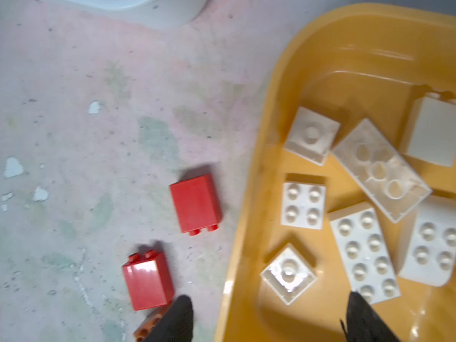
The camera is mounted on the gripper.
Question: Trading the positions of the red lego @ [196, 203] and the white lego @ [366, 154], which of them, the red lego @ [196, 203] or the white lego @ [366, 154], moves to the left?
Answer: The white lego.

Question: If the picture were rotated 90 degrees to the left, would the red lego @ [196, 203] sit below or above the white lego @ [366, 154]?
Answer: Below.

